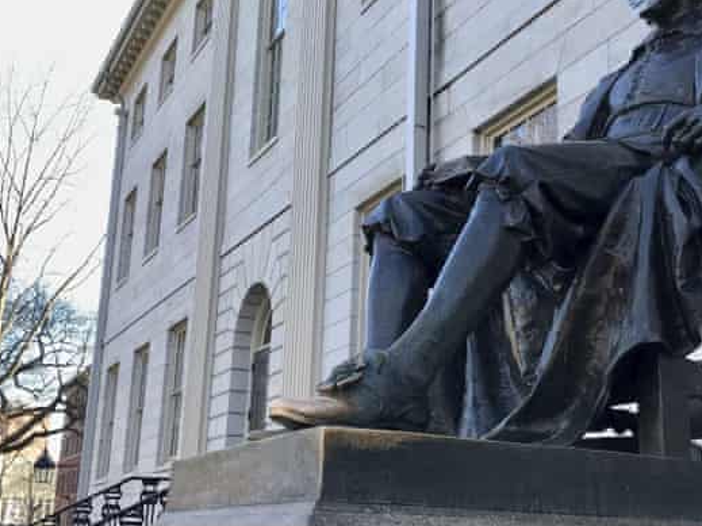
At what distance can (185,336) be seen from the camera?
18573 mm

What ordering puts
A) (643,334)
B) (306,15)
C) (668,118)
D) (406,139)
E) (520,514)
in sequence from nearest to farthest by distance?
(520,514), (643,334), (668,118), (406,139), (306,15)

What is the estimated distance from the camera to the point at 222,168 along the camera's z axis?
1729 cm

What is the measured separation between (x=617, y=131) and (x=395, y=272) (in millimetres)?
979

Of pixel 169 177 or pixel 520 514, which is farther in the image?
pixel 169 177

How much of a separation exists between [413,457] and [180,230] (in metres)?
17.6

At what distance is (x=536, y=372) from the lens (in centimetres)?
301

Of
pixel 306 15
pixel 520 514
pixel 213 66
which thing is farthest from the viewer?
pixel 213 66

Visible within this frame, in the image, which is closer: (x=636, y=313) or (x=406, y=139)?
(x=636, y=313)

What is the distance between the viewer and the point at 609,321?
2797mm

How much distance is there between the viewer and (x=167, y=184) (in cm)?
2109

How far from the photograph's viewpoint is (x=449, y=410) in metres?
3.06

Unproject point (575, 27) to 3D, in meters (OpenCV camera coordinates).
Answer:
(1.82, -1.91, 8.13)

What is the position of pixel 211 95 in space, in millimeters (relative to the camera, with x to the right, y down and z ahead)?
(-2476, -2992, 18339)

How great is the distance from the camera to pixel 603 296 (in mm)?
2804

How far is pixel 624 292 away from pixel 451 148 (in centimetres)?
723

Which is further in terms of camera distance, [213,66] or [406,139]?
[213,66]

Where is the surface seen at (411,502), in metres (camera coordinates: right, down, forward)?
(0.13, 0.51, 2.18)

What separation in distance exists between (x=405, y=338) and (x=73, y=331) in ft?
116

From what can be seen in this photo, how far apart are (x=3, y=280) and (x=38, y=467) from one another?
7377mm

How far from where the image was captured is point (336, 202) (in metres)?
12.5

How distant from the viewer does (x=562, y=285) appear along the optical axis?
301 cm

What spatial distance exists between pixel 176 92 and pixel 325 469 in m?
20.3
